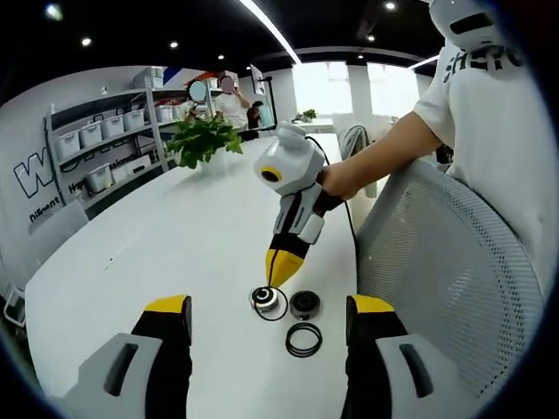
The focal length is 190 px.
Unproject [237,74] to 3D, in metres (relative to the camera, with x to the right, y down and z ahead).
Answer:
(-1.251, -4.074, 4.487)

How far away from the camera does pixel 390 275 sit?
230mm

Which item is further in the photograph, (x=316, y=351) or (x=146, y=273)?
(x=146, y=273)

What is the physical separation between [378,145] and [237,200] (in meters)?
0.441

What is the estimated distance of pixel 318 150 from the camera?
0.227m

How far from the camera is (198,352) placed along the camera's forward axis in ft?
0.590

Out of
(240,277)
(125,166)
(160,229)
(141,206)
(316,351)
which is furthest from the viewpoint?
(125,166)

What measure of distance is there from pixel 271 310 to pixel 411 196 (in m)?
0.278

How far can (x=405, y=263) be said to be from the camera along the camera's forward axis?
0.213 metres

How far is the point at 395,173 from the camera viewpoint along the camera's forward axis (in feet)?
0.960

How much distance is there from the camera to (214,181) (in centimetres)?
80.0

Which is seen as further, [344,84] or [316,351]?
[344,84]

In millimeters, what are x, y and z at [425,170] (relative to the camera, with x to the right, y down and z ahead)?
(226, -62, 223)

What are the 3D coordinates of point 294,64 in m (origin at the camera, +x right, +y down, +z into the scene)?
(0.461, -4.411, 4.460)

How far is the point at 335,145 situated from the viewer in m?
1.207

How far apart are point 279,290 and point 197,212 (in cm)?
39.3

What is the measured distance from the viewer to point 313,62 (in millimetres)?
4313

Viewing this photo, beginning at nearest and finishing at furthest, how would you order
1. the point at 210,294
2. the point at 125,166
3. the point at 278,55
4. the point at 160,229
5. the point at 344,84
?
the point at 210,294 < the point at 160,229 < the point at 125,166 < the point at 278,55 < the point at 344,84

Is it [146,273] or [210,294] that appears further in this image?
[146,273]

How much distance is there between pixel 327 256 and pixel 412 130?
27.1cm

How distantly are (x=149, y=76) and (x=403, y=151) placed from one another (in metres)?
3.039

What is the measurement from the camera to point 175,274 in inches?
12.43

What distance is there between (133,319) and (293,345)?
27.6 centimetres
